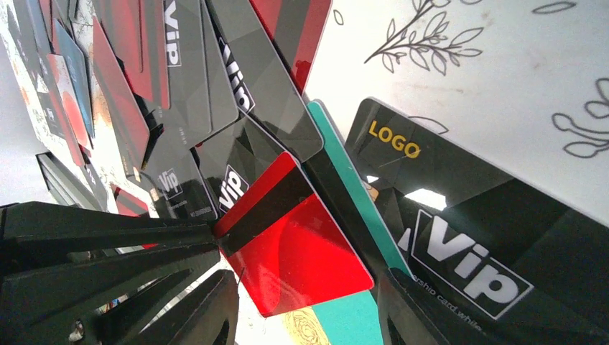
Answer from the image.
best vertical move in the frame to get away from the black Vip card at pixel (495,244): down
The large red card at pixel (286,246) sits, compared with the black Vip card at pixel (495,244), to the left in the photo.
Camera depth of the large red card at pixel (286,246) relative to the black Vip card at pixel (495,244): farther.
